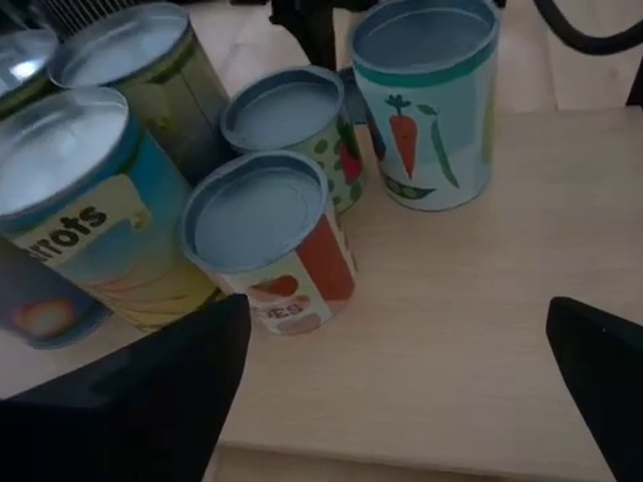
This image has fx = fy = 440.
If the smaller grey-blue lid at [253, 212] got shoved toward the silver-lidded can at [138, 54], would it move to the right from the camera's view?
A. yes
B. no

B

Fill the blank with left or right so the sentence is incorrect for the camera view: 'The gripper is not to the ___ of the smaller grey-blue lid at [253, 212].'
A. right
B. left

A

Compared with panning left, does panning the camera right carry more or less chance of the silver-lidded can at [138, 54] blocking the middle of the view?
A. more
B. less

B

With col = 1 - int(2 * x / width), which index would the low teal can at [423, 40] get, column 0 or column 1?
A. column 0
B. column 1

A

